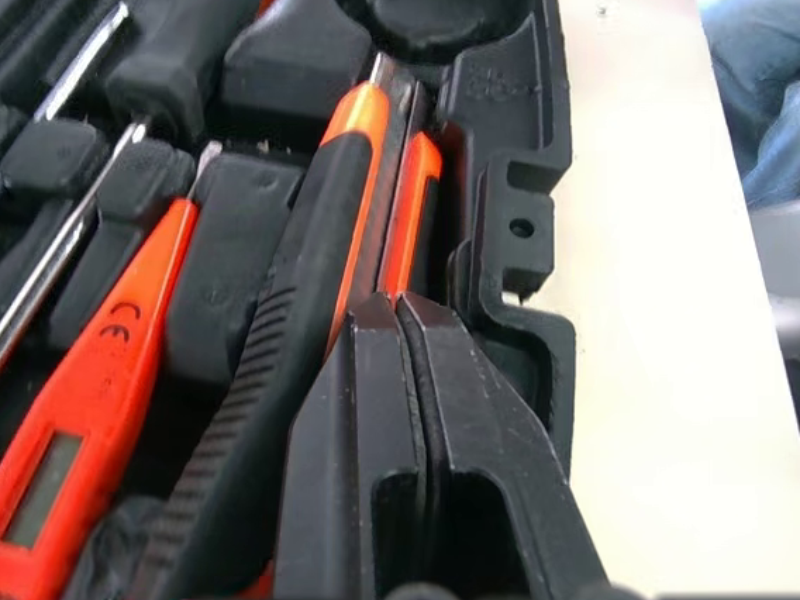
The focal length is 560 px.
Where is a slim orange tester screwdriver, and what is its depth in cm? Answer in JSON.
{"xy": [80, 426], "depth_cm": 9.2}
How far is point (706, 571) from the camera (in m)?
0.106
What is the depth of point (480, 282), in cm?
10.2
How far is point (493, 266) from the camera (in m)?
0.104
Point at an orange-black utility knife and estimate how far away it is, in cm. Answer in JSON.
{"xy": [321, 226], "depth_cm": 10.5}
